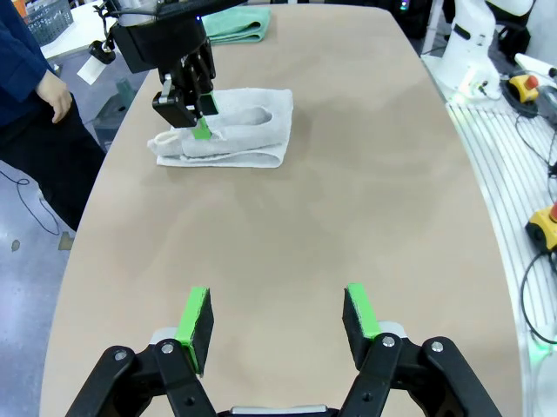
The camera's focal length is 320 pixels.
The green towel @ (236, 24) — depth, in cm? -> 65.8 cm
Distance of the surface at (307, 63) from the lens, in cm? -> 58.1 cm
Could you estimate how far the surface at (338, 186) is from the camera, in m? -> 0.419 m
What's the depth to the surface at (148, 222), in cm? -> 40.3 cm
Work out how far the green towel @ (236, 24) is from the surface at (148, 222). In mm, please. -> 536 mm
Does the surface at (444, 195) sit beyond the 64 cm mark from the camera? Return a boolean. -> false
